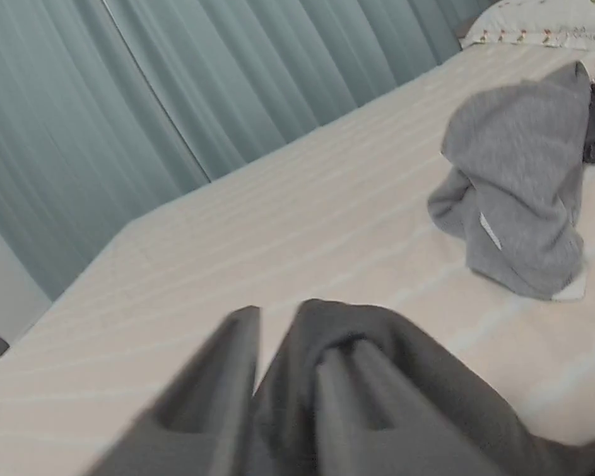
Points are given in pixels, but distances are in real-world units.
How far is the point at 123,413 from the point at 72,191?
65.15 inches

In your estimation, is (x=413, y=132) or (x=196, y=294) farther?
(x=413, y=132)

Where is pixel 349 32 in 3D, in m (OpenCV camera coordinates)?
(0.230, -0.830, 1.159)

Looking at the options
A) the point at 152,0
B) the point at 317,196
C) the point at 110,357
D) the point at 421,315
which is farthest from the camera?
the point at 152,0

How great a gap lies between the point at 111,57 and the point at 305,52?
0.914 meters

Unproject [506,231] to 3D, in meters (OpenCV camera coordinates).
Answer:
(0.168, 0.003, 0.244)

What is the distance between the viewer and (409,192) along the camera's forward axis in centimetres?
46.7

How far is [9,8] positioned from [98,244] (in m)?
1.428

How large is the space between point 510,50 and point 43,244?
253.9cm

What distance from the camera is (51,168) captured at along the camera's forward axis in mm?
1502

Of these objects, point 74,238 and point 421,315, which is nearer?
point 421,315

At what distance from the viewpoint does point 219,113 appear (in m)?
1.345

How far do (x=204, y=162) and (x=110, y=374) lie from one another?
1.177 meters

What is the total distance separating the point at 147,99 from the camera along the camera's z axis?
4.287ft

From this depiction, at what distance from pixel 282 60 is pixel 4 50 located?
1.562 m

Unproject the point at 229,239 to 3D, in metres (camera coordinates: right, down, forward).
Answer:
(-0.135, 0.006, 0.658)

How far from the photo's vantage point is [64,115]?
1342 millimetres

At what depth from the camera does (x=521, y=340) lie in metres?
0.225

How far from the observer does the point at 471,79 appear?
2.247 ft

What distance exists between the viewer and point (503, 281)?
0.254 metres

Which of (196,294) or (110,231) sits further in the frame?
(110,231)

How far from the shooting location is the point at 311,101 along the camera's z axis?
131.4cm

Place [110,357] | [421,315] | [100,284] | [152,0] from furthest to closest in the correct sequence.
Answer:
[152,0], [100,284], [110,357], [421,315]
